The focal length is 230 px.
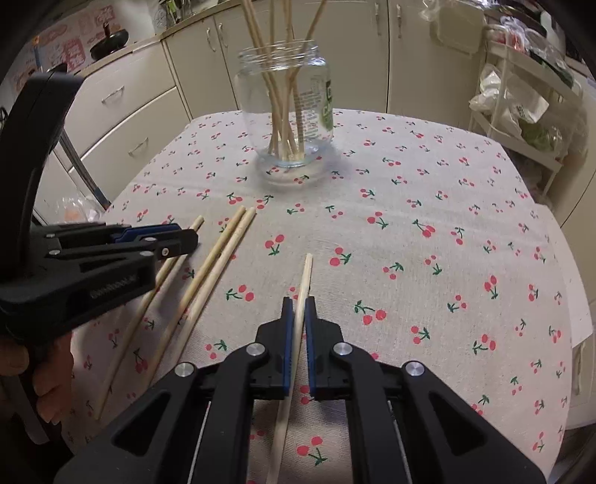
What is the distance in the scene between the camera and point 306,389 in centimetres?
10.0

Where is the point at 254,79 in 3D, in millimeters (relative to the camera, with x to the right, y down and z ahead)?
(-35, -132, 139)

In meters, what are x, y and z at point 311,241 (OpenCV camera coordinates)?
(0.008, -0.006, 0.154)

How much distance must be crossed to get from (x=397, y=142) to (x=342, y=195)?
11.0 centimetres

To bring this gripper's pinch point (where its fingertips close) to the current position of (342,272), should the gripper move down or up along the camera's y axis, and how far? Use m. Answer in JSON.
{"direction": "up", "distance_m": 0.023}

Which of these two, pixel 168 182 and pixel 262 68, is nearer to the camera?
pixel 262 68

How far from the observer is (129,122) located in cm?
78.4

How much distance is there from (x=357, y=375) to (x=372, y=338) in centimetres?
5.5

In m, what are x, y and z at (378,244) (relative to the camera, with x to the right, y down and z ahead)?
(0.052, -0.004, 0.146)

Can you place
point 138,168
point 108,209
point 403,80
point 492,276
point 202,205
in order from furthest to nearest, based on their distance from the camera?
point 138,168 → point 403,80 → point 108,209 → point 202,205 → point 492,276

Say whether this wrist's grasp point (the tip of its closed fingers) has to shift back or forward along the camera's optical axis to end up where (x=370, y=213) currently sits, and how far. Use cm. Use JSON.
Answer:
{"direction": "forward", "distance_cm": 3.3}

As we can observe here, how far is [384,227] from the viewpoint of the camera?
6.04 inches

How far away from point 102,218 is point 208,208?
171mm

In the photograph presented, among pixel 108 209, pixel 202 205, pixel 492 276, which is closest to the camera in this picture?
pixel 492 276

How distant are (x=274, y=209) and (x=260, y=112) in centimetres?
8.3

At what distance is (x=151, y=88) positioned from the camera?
0.799 metres

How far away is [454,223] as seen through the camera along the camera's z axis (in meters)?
0.146

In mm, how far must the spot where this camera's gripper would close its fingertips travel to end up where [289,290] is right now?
16

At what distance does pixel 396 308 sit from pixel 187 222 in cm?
17.5

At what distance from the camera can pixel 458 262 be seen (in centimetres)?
12.8

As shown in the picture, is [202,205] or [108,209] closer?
[202,205]

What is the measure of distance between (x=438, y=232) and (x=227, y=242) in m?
0.155

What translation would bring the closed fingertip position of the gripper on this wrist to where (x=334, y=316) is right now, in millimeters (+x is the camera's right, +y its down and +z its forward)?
(18, 0, -6)

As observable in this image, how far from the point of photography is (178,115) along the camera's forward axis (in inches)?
41.04

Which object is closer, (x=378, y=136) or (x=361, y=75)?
(x=378, y=136)

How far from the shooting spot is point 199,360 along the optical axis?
114 millimetres

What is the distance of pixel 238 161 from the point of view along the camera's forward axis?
8.89 inches
